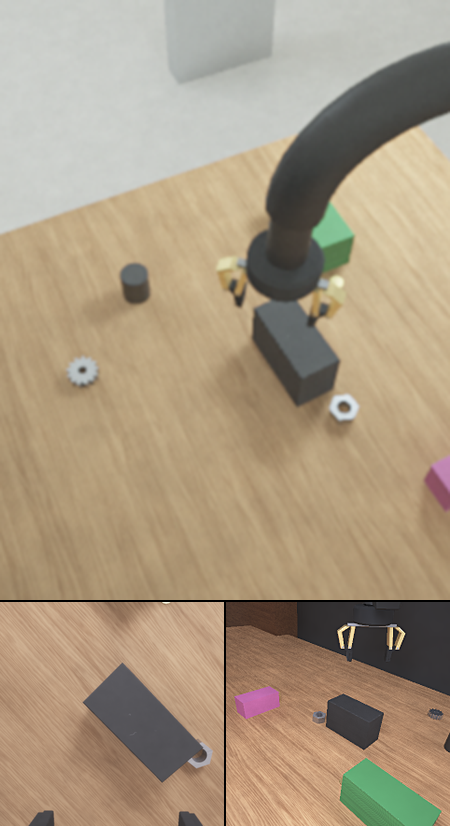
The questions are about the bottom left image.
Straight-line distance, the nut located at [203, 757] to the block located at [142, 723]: 5.0 inches.
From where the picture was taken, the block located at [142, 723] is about 8.4 inches away.
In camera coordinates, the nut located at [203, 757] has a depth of 11.1 inches.
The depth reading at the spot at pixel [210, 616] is 10.3 inches.
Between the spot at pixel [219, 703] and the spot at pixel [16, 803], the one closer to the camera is the spot at pixel [219, 703].
